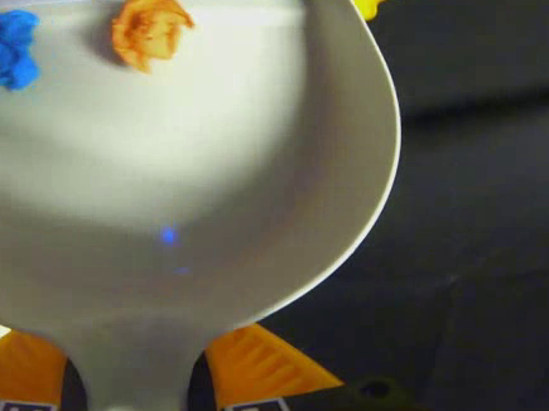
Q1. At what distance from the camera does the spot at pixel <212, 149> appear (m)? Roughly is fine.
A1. 0.16 m

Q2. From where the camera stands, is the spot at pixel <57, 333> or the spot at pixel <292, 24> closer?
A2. the spot at pixel <57, 333>

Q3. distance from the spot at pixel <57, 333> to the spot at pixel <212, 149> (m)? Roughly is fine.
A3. 0.10 m

